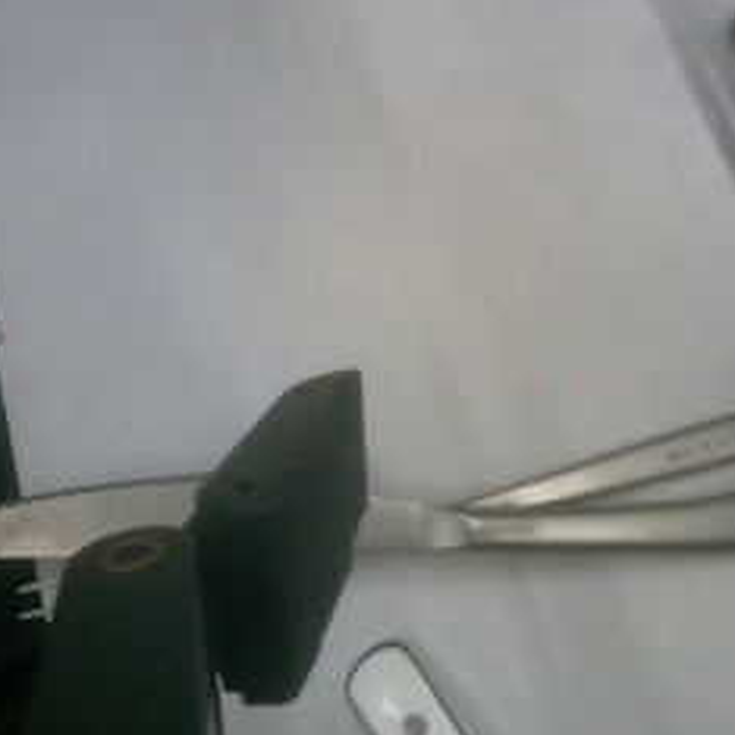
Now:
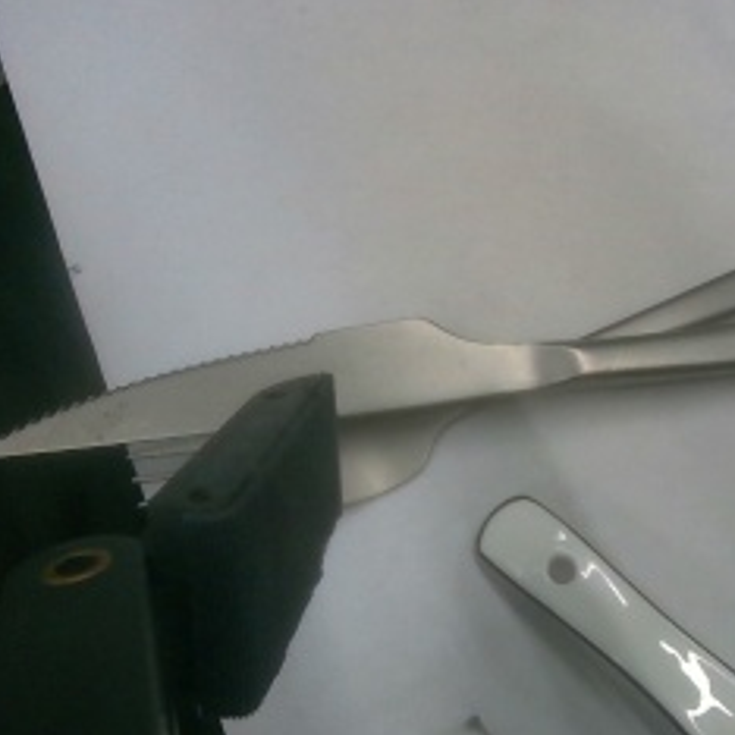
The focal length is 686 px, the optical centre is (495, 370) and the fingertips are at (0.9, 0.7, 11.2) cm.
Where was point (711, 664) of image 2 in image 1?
out of view
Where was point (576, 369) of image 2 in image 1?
[466, 536]
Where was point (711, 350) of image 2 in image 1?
[595, 530]
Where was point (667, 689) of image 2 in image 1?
out of view
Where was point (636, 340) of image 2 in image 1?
[524, 513]
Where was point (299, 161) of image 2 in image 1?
[245, 254]
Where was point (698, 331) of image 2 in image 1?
[587, 508]
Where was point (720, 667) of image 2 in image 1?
out of view
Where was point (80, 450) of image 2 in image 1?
out of view
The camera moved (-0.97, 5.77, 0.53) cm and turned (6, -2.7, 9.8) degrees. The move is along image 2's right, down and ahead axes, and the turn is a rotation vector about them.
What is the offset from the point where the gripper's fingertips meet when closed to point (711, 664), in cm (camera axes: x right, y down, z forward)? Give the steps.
Same point in image 1: out of view, so can't triangulate
Estimated depth ≈ 13.6 cm
Right of the camera = (x − centre x) × depth / focal length = (711 − 495) × 13.6 / 686 = 4.3 cm
Down from the camera = (y − centre y) × depth / focal length = (664 − 370) × 13.6 / 686 = 5.8 cm
From the fingertips = (right, down, depth) − fingertips = (4.3, 5.8, 13.6) − (0.9, 0.7, 11.2) = (3.4, 5.1, 2.4) cm
If I closed now, would that point be between the fingertips? no
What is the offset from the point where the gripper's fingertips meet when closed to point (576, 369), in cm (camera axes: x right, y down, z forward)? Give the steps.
Same point in image 1: (466, 536)
Lens distortion: small
Corrected for the turn = (466, 536) rotated by (-6, 2.7, -9.8) degrees = (534, 614)
Shift in y = 614 − 369 = 245 px
Pixels from centre = 614 − 370 = 244 px
Depth = (focal length × move down − pixels from centre × move ahead) / shift = (686 × 5.77 − 244 × 0.53) / 245 = (3958.22 − 129.32) / 245 = 3828.9 / 245 = 15.6 cm
Right of the camera = (x − centre x) × depth / focal length = (576 − 495) × 15.6 / 686 = 1.8 cm
Down from the camera = (y − centre y) × depth / focal length = (369 − 370) × 15.6 / 686 = 0.0 cm
From the fingertips = (right, down, depth) − fingertips = (1.8, 0.0, 15.6) − (0.9, 0.7, 11.2) = (0.9, -0.7, 4.4) cm
If I closed now, would that point be between the fingertips? no
